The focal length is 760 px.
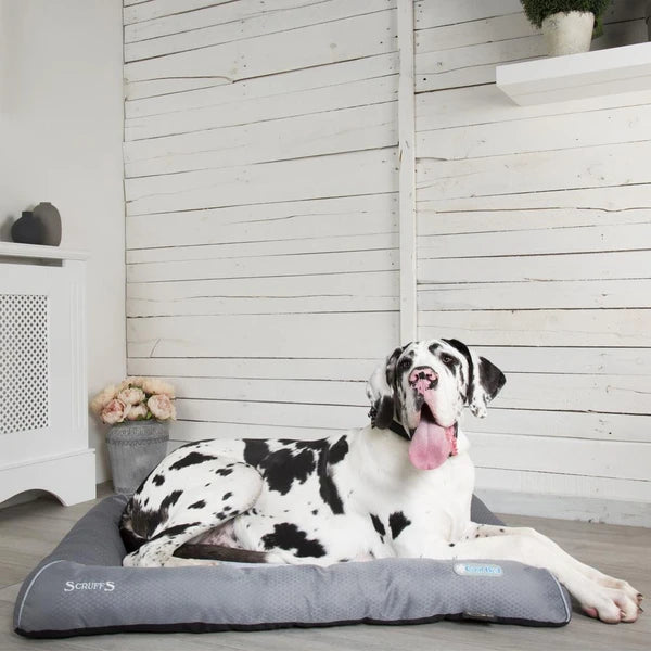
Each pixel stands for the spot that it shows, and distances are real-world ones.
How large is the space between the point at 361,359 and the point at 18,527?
170 centimetres

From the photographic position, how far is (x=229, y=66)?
410 centimetres

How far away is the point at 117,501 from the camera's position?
2.83 m

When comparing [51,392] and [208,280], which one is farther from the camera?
[208,280]

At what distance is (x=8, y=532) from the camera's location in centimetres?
312

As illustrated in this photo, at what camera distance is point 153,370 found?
4320 mm

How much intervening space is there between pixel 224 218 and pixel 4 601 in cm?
236

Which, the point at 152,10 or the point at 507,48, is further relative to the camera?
the point at 152,10

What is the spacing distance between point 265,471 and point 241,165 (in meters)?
2.09

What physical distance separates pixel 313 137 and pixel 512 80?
3.84 feet

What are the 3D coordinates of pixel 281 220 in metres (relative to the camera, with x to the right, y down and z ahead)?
(-0.23, -0.54, 3.95)

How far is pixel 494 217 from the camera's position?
3.45m

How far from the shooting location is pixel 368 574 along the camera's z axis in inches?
79.3

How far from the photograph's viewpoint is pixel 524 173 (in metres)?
3.38

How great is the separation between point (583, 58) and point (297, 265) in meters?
1.67

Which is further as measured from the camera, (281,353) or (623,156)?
(281,353)

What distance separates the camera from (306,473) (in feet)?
7.82

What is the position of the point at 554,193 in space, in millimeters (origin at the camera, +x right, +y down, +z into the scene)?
(1000, -574, 3328)

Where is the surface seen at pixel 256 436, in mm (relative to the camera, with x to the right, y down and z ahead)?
(-357, 576, 3957)

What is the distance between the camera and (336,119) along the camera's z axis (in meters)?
3.81

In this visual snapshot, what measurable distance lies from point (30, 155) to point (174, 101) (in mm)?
896
